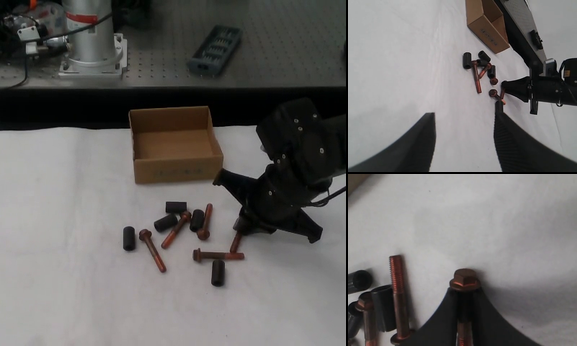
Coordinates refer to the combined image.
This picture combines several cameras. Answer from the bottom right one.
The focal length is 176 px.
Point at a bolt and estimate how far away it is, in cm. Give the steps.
Pixel: (464, 278)
Opposite edges: (451, 279), (479, 279)
Apparent size = 479 − 451 = 28 px
Physical size ≈ 1.7 cm
Depth = focal length × physical size ÷ apparent size = 176 × 1.7 ÷ 28 = 10.7 cm
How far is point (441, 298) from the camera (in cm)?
12.5
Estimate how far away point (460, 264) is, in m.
0.116
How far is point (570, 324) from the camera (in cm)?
9.7
